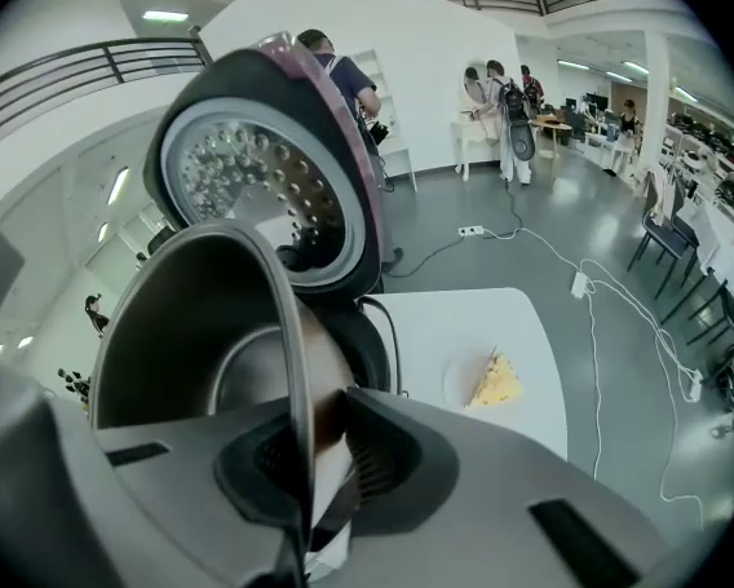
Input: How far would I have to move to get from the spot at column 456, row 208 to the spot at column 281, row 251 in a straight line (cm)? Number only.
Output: 223.2
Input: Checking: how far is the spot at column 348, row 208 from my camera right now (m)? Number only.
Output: 0.143
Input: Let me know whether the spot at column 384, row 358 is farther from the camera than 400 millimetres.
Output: No.
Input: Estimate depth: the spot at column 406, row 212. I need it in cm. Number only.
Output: 217.6
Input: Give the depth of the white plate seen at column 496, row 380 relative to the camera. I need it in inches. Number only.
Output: 10.0
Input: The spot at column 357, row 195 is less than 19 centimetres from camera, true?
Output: Yes.
